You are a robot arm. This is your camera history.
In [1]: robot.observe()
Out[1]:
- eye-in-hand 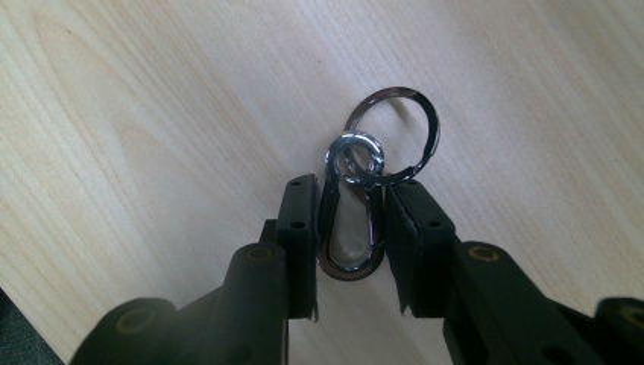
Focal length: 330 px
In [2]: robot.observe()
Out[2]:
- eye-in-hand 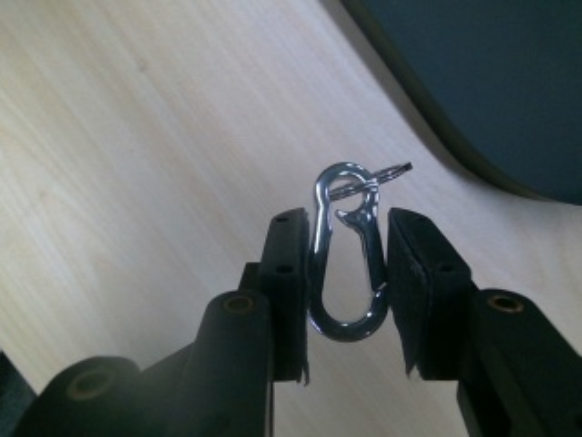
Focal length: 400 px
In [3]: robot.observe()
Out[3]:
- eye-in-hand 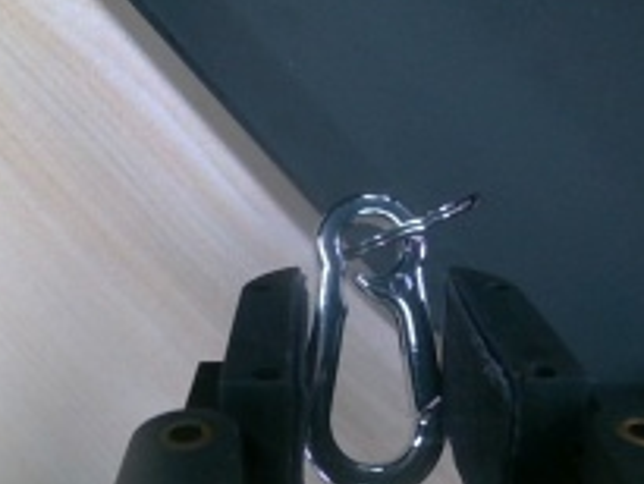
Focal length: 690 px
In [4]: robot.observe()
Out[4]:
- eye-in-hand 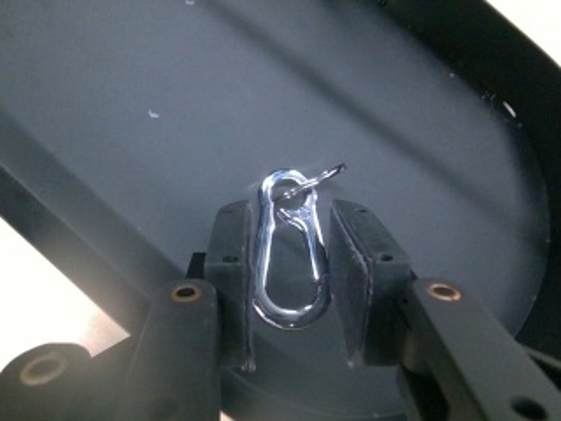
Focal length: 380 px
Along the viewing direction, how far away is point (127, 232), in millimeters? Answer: The camera is 147 mm from point (127, 232).
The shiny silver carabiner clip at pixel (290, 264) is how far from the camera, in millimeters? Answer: 140 mm or so.
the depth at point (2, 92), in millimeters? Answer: The camera is 148 mm from point (2, 92).
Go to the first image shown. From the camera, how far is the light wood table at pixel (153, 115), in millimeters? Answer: The camera is 108 mm from the light wood table at pixel (153, 115).
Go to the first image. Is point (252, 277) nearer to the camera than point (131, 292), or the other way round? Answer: Pretty sure it's point (252, 277).
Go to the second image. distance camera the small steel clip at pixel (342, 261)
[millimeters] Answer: Depth: 192 mm.
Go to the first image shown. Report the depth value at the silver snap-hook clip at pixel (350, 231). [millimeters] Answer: Around 94 mm.
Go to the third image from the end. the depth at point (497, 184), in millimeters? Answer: Close to 175 mm.
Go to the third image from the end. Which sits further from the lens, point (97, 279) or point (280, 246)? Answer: point (97, 279)
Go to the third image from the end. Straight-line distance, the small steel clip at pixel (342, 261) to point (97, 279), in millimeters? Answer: Estimated: 125 mm.
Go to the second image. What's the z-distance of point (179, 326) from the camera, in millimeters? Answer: Roughly 203 mm from the viewpoint.
